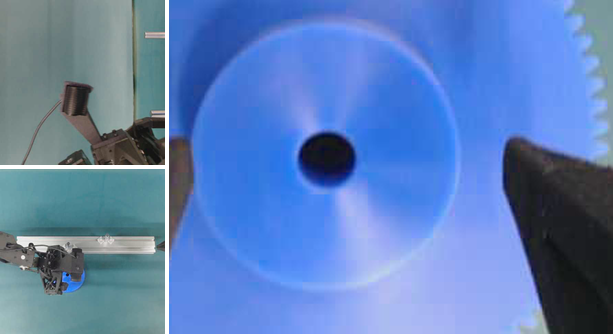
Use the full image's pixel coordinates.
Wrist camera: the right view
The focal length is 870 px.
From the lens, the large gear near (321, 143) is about 7.6 inches away.
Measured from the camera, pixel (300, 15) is 7.2 inches away.
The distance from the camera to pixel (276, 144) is 7.3 inches.
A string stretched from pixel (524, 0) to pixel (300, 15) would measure 1.9 inches.
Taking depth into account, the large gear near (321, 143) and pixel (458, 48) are 1.4 inches apart.
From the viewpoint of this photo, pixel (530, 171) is 5.9 inches away.
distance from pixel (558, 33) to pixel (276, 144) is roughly 2.6 inches
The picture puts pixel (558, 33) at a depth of 7.4 inches.
